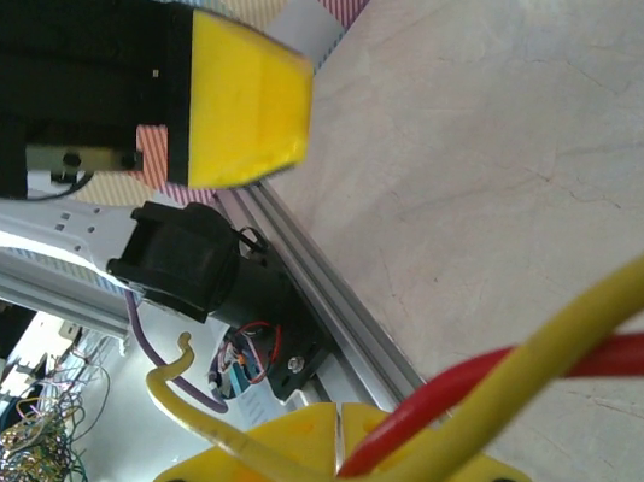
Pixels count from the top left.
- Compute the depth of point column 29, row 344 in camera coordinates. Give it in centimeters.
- 109.2 centimetres.
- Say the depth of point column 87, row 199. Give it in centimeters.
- 65.7 centimetres.
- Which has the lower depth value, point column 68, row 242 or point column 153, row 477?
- Point column 68, row 242.
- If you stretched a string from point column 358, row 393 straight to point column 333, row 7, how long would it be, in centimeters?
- 54.8 centimetres.
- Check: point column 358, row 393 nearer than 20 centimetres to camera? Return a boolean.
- False
